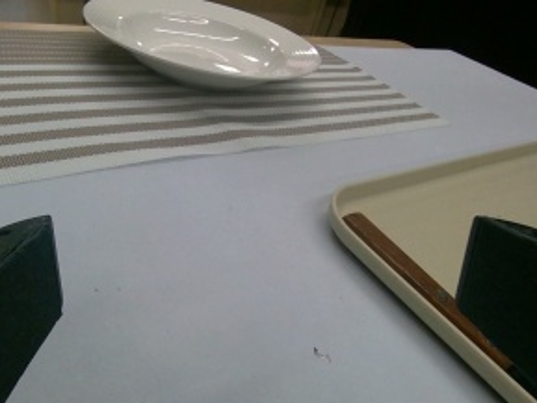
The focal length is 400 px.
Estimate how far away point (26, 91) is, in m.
0.279
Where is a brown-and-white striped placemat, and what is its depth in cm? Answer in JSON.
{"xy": [39, 106], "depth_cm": 26.7}
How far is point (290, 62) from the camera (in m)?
0.369
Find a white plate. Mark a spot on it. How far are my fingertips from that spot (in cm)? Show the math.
Where the fingertips would meet: pixel (252, 246), depth ≈ 11.2 cm
White plate: pixel (222, 51), depth ≈ 40.8 cm
Ahead = object depth - fingertip depth = 40.8 - 11.2 = 29.6 cm
Right of the fingertips ≈ -0.2 cm
Down from the fingertips ≈ -18.1 cm
Straight-line distance = √(ahead² + right² + down²) = √(29.6² + (-0.2)² + (-18.1)²) = 34.7 cm
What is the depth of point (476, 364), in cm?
16.4
